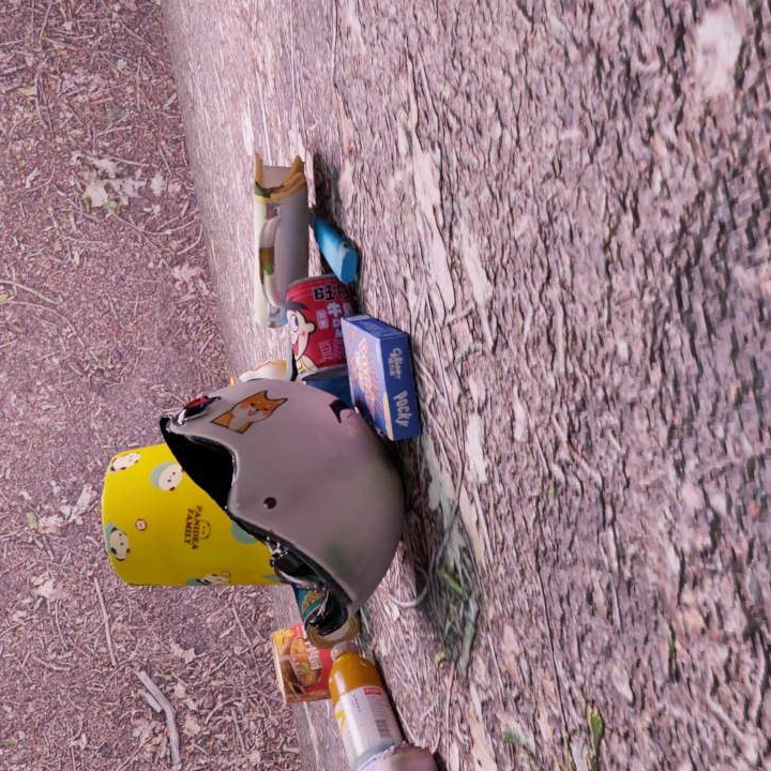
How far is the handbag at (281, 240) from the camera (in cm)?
102.2
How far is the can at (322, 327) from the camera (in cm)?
96.0
